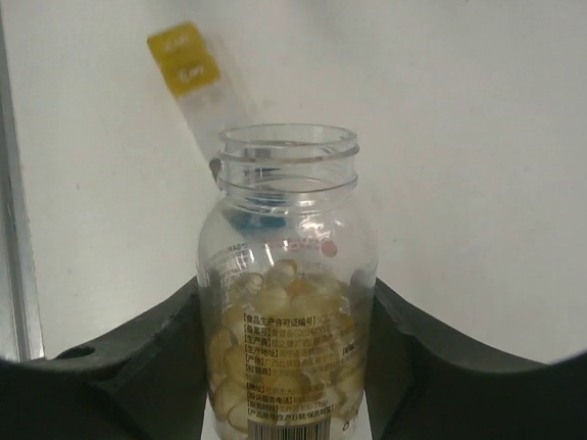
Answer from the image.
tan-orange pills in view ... true
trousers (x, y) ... no trousers in view
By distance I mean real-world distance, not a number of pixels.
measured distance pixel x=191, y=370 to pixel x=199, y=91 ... 27.5 cm
